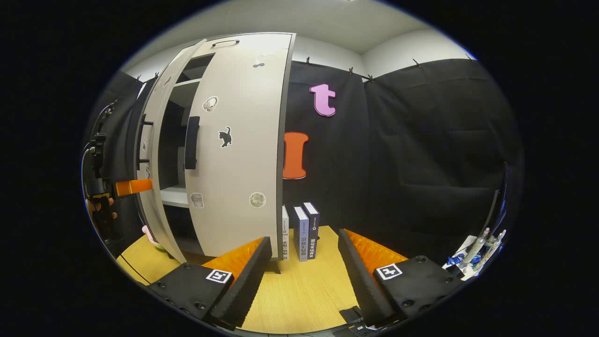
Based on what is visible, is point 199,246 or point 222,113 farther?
point 199,246

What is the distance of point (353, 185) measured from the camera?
3.379ft

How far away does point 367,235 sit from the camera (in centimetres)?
102.7

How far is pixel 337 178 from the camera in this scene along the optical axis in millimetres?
999

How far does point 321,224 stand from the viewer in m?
1.01

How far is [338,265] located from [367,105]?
1.27m

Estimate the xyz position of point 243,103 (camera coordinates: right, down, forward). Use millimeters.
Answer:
(-153, -212, 344)

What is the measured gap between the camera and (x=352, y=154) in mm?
1006

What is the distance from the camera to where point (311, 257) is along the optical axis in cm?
58.4

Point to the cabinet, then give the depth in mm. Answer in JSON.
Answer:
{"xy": [220, 140], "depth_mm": 341}

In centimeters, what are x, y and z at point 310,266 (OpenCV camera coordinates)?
(4.5, 46.4, 53.4)

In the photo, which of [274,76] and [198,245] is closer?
[274,76]

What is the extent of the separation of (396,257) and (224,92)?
1.632 feet

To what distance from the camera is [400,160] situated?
839mm

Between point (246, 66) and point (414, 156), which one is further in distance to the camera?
point (414, 156)

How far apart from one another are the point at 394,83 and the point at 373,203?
108.2cm

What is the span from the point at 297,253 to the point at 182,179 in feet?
2.39

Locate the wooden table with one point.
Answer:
[299,299]

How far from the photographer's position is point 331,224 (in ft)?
3.36
